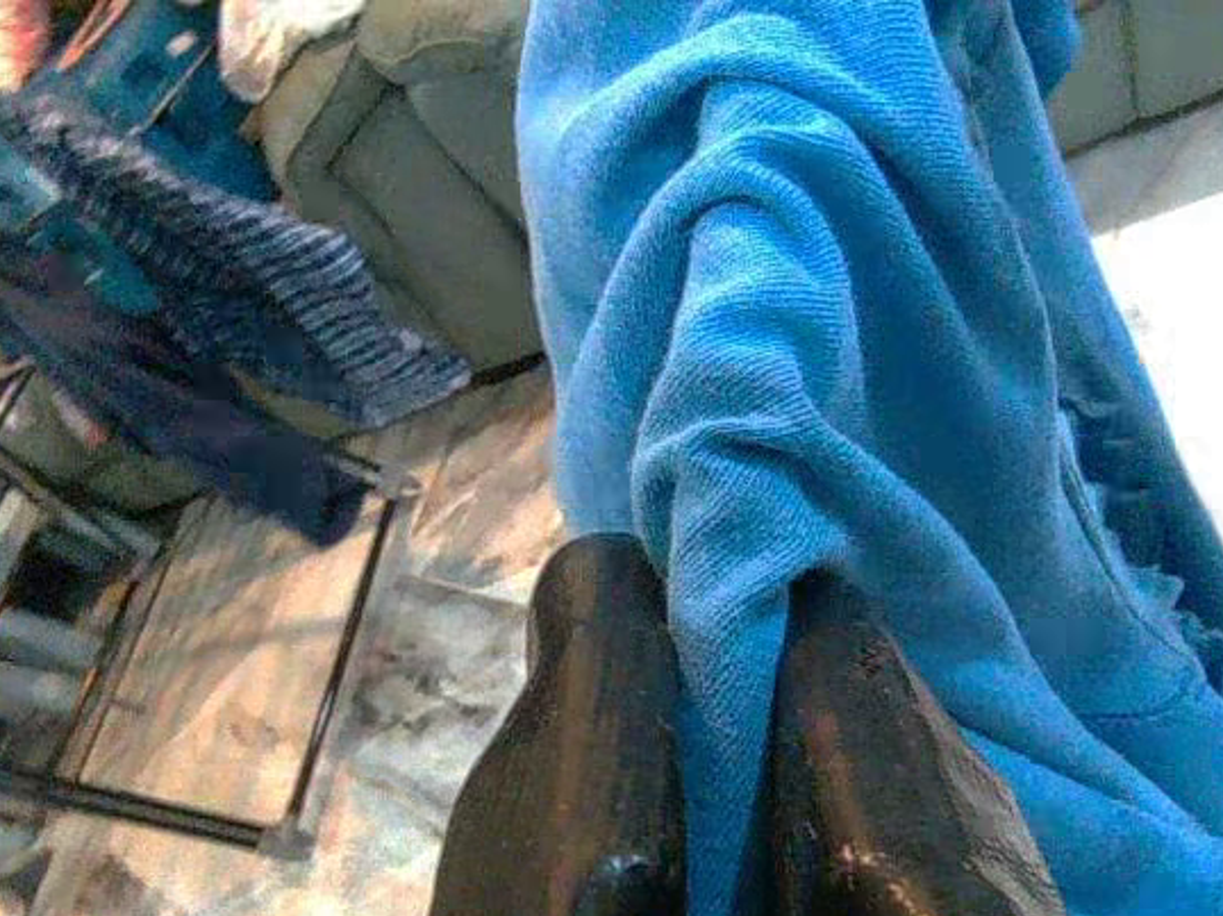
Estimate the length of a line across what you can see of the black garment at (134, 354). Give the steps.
Actual span ~ 9.4 cm
Endpoints: (96, 412), (157, 321)
Span in pixels = sqrt((157 - 96)**2 + (412 - 321)**2) = 110 px
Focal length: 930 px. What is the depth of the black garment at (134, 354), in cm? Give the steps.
Depth = focal length * actual span / span in pixels = 930 * 9.4 / 110 = 79.5 cm
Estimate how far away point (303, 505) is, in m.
0.834
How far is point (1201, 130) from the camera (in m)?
1.018
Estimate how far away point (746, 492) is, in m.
0.072
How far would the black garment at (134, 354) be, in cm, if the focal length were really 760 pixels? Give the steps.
Depth = focal length * actual span / span in pixels = 760 * 9.4 / 110 = 64.9 cm
